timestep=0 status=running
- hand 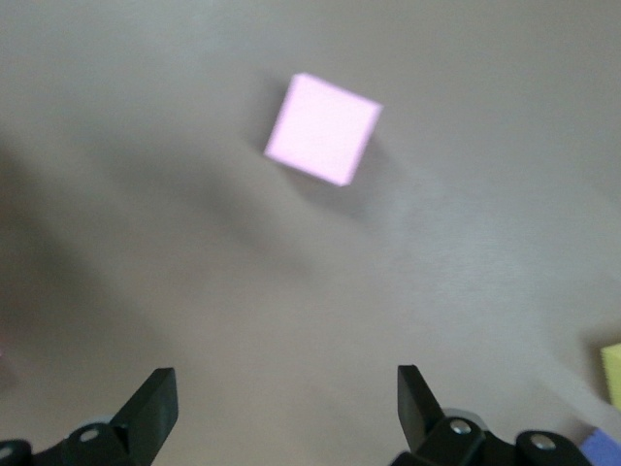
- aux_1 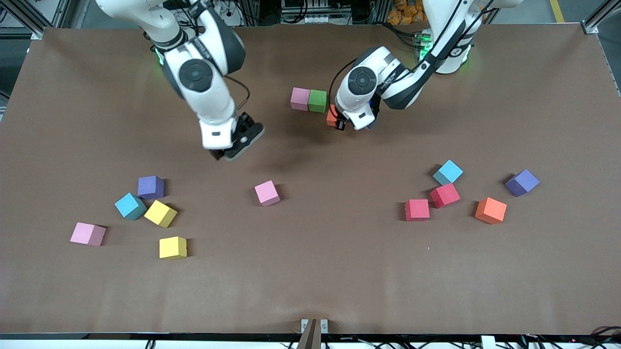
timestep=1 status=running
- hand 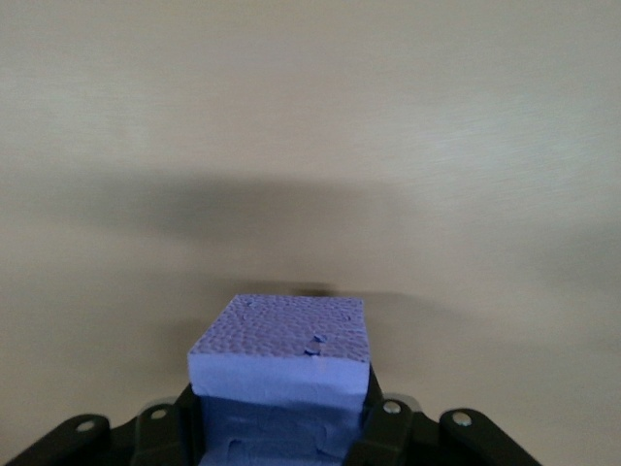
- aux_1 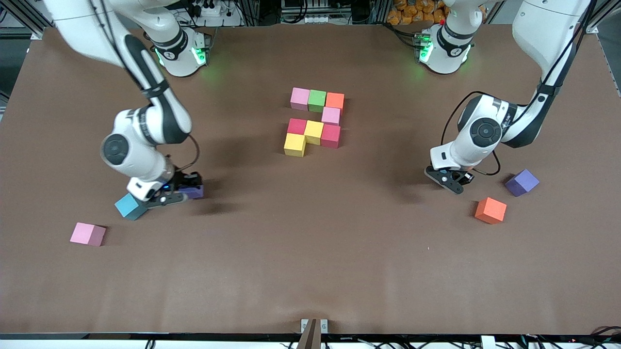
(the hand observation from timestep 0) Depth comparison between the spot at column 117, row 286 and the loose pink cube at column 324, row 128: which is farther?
the spot at column 117, row 286
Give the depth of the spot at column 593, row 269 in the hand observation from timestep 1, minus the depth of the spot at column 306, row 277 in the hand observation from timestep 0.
-5.6 inches
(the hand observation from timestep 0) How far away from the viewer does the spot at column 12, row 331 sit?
13.4 inches
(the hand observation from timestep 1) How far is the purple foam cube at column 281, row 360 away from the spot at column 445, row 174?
5.1 inches
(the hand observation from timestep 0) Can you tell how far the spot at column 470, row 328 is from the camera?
13.4 inches
